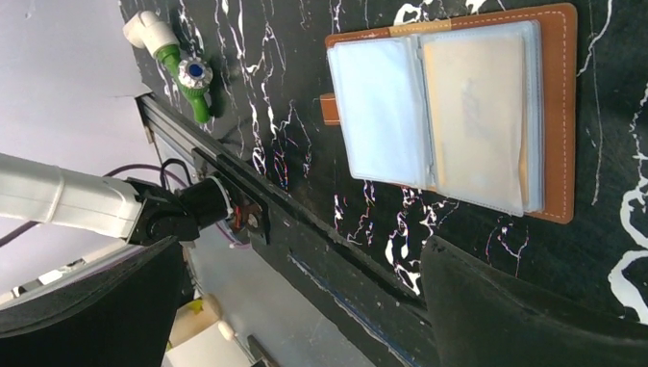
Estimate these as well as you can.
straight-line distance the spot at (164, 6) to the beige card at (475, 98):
43.3 cm
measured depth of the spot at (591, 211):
20.4 cm
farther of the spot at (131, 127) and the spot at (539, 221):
the spot at (131, 127)
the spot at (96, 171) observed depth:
76.1 cm
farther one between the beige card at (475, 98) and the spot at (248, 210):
the spot at (248, 210)
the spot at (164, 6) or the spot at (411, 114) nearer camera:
the spot at (411, 114)
